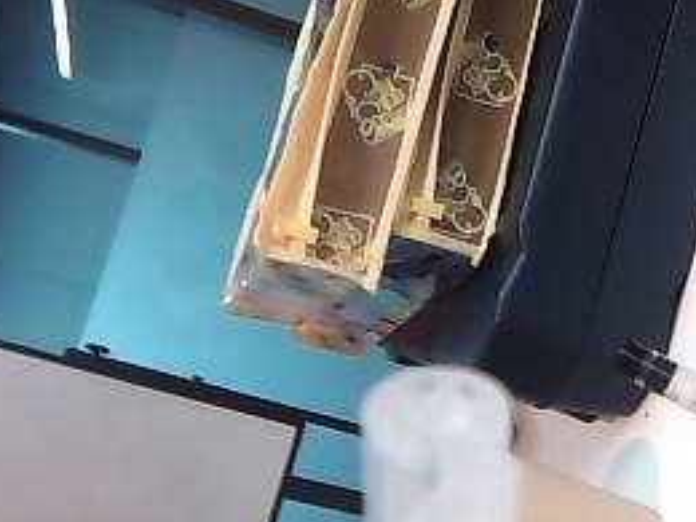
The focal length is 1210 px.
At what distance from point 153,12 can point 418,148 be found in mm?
3339

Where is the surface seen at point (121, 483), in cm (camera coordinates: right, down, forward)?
(-46.2, 46.3, 266.8)

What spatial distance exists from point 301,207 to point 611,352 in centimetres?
16.4

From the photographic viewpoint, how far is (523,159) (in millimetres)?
591

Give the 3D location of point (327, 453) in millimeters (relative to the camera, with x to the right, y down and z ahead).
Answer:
(-46, 463, 2979)

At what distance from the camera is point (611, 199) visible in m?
0.566

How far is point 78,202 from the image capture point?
3.736 m

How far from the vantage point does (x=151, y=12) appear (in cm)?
383.2

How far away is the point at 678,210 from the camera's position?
57.0 cm

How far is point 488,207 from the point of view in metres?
0.614

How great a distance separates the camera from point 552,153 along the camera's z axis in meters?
0.564

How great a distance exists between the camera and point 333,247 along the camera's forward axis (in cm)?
59.7

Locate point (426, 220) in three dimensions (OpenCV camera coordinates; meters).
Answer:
(0.039, -0.020, 0.605)

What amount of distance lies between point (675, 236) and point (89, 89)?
3.404 metres

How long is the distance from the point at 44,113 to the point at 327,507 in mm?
1592

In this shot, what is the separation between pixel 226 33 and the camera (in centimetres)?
343.5

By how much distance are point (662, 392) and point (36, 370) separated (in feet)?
8.492

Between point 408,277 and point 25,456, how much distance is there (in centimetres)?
215.6
